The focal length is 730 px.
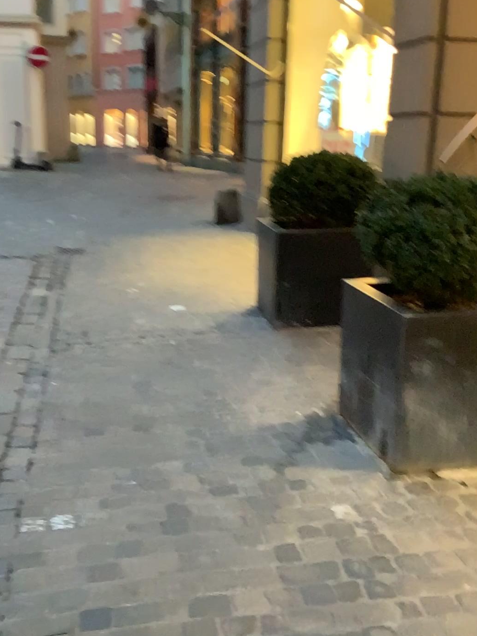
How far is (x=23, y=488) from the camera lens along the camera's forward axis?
8.38 feet

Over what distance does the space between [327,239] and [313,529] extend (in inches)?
92.7

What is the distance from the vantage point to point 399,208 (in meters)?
2.68

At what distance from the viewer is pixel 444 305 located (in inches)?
108

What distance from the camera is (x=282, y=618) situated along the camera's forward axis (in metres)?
1.88

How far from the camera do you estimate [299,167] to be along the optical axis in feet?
14.6

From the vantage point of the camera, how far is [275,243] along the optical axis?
4389 millimetres

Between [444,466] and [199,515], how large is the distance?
0.95 meters

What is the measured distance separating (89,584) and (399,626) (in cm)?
84

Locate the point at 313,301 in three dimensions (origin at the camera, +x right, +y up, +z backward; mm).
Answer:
(456, 99, -4490)

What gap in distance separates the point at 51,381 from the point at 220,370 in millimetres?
853

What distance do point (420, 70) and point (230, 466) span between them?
2.77 meters

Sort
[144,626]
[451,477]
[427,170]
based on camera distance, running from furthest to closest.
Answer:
[427,170] → [451,477] → [144,626]

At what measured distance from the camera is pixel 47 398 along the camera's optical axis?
336 centimetres

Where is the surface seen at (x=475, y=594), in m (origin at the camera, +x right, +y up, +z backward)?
(0.64, -0.75, -1.99)

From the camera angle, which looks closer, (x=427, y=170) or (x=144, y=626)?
(x=144, y=626)

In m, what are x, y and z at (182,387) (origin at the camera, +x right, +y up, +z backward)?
(-0.27, -0.34, -3.51)

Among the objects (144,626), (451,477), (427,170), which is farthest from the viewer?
(427,170)

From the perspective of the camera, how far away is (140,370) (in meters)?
3.74

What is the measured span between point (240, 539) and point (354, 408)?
101 centimetres

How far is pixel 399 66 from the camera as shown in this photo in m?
4.44

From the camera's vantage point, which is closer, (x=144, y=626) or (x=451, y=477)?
(x=144, y=626)
